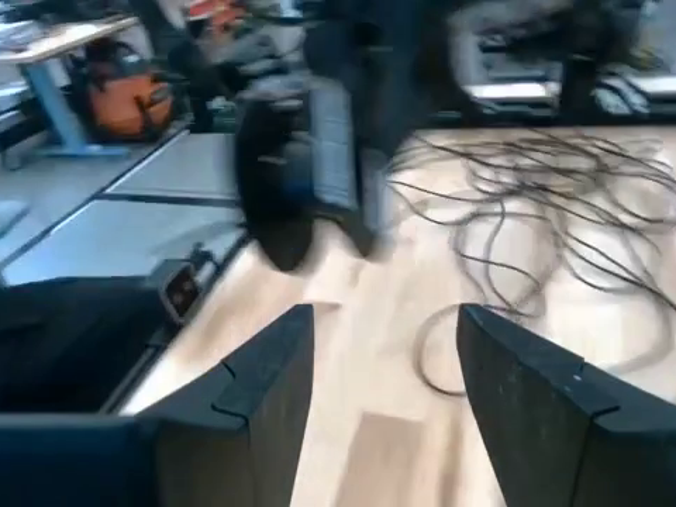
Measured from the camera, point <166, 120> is 3136 mm away.
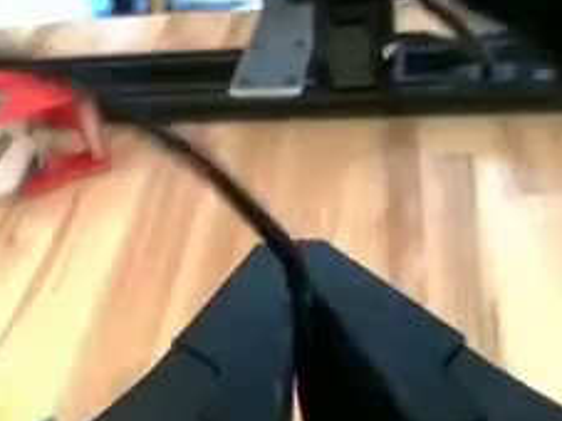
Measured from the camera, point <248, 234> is 464 mm away.
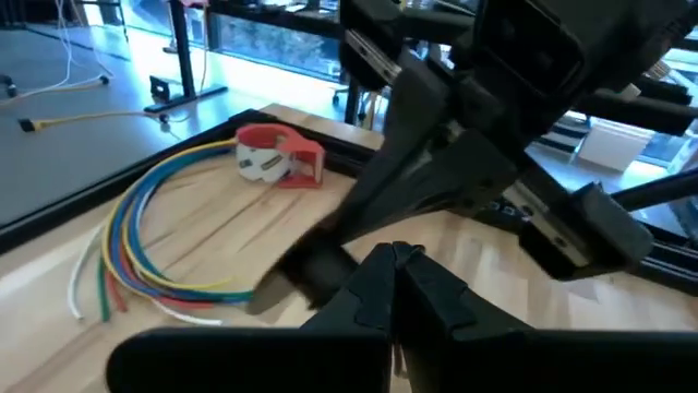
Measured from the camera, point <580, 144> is 2678 mm away.
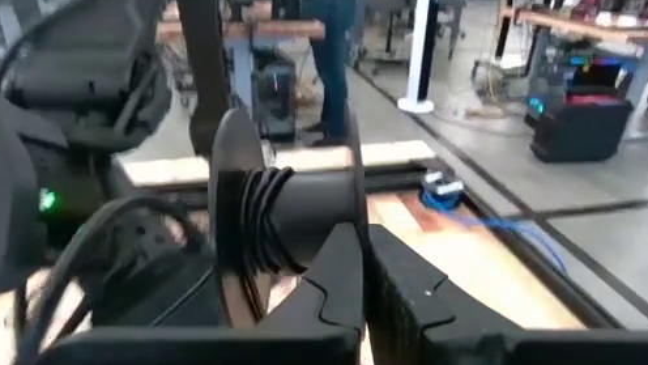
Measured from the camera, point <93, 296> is 207 mm away.
